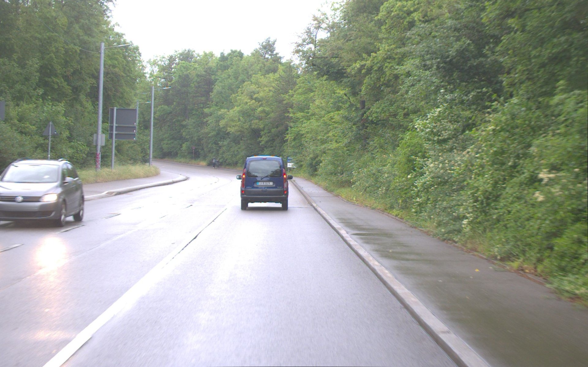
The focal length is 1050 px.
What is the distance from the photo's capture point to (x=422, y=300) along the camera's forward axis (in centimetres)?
1096

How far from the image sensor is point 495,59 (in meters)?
21.5

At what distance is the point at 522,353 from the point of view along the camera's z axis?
8009mm

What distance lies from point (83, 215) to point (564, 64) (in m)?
15.5

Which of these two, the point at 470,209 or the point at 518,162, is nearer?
the point at 518,162

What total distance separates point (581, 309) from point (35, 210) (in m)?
16.7

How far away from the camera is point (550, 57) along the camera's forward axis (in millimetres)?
16602

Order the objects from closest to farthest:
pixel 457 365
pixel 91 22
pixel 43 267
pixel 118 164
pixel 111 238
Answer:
pixel 457 365 < pixel 43 267 < pixel 111 238 < pixel 91 22 < pixel 118 164

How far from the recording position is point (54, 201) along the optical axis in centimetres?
2440

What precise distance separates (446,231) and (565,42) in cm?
543

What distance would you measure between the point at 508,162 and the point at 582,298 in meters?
6.46

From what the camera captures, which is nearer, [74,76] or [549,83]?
[549,83]

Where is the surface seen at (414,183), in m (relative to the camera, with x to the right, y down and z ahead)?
(3.09, 0.09, 26.42)

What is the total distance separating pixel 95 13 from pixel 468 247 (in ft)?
183

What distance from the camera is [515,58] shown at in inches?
822

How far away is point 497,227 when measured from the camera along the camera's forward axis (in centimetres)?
1725

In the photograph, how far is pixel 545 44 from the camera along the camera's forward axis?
17098 mm

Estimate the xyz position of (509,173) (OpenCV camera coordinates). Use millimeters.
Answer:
(3549, -101, 17145)

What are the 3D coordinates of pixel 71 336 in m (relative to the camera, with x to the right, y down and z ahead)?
(-1.92, 1.35, 9.10)

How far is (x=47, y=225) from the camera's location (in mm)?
23525

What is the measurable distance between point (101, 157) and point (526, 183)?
56.9 metres

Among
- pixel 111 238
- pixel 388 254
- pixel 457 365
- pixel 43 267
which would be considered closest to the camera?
pixel 457 365

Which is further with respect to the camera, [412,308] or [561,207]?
[561,207]
